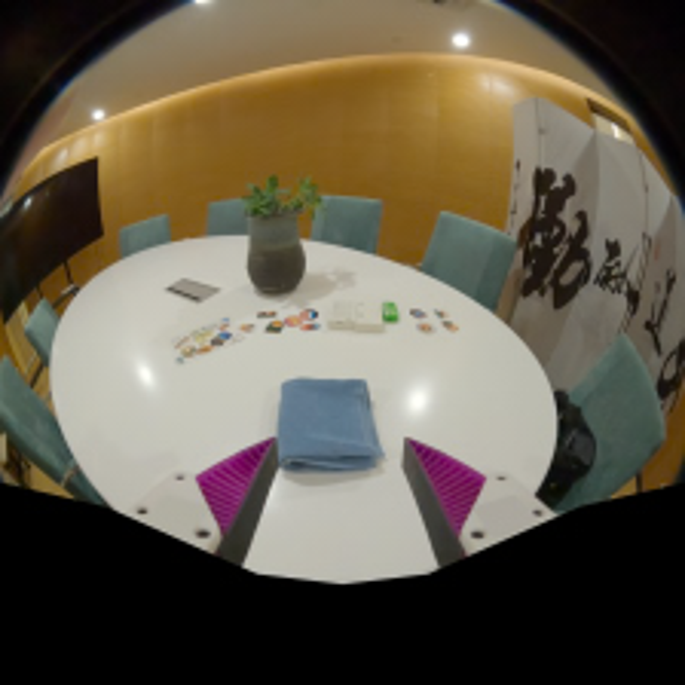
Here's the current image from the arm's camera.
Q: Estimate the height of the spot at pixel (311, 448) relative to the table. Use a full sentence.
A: The spot at pixel (311, 448) is 0.052 meters above the table.
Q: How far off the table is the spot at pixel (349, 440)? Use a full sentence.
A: Measured up from the table, the spot at pixel (349, 440) is at 0.042 meters.
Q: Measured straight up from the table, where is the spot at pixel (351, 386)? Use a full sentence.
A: Relative to the table, the height of the spot at pixel (351, 386) is 0.047 meters.
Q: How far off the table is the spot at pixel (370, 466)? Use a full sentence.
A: Relative to the table, the height of the spot at pixel (370, 466) is 0.016 meters.
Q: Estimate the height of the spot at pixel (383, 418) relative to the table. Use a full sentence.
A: The spot at pixel (383, 418) is 0.000 meters above the table.
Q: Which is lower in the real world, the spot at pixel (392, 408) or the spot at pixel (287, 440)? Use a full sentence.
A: The one that's lower is the spot at pixel (392, 408).
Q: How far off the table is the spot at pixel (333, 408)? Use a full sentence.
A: The spot at pixel (333, 408) is 0.043 meters above the table.
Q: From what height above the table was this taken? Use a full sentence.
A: The camera is 0.423 meters above the table.
